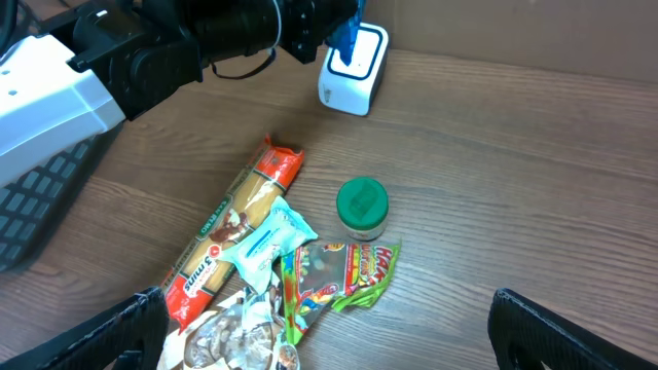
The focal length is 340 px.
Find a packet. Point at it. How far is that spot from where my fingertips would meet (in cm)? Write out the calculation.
Where the fingertips would meet: pixel (325, 305), depth ≈ 9.5 cm
Packet: pixel (339, 272), depth ≈ 41.6 cm
Forward = object depth - fingertip depth = 41.6 - 9.5 = 32.1 cm
Right of the fingertips ≈ 1.7 cm
Down from the fingertips ≈ 7.7 cm
Straight-line distance = √(forward² + right² + down²) = √(32.1² + 1.7² + 7.7²) = 33.1 cm
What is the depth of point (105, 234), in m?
0.550
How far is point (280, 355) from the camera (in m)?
0.397
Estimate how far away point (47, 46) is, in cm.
22.6
